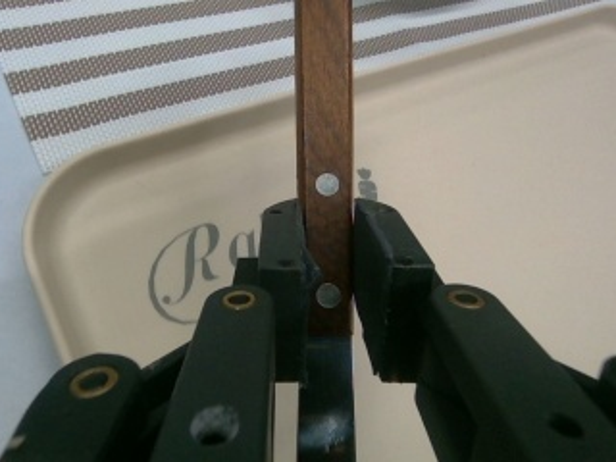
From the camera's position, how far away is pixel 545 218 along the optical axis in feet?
0.66

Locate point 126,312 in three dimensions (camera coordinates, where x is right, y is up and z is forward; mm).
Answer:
(-59, -27, 132)

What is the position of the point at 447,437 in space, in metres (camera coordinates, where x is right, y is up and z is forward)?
(0.023, -0.034, 0.070)

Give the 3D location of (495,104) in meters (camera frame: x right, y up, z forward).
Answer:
(0.099, 0.067, 0.226)

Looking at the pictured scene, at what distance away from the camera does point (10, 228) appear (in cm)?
13.5

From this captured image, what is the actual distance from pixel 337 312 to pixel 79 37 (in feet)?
0.54

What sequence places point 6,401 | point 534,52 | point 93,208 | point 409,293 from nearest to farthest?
1. point 409,293
2. point 6,401
3. point 93,208
4. point 534,52

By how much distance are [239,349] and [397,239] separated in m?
0.04

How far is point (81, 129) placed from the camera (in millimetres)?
157

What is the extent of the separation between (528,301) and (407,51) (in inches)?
5.56

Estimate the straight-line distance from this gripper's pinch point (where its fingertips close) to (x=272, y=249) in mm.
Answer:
32

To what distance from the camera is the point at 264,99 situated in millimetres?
171

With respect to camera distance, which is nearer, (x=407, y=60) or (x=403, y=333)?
(x=403, y=333)

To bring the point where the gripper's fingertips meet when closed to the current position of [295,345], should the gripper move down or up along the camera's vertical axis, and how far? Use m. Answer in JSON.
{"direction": "down", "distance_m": 0.019}

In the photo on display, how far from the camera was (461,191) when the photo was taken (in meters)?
0.19

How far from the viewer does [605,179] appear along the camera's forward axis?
8.87 inches

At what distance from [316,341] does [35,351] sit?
9.0 cm

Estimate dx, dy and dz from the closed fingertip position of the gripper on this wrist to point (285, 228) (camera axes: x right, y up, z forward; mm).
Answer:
(-8, 3, -22)

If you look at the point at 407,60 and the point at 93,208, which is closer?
the point at 93,208

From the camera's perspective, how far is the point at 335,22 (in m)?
0.10

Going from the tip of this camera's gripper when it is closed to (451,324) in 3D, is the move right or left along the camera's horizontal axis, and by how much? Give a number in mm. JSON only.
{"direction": "right", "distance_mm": 19}

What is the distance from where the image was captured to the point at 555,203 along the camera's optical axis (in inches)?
8.20

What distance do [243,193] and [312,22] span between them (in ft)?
0.25

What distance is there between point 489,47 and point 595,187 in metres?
0.09

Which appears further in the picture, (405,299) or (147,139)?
(147,139)

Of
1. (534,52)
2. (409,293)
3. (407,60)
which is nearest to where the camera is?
(409,293)

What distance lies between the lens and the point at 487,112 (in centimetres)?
22.2
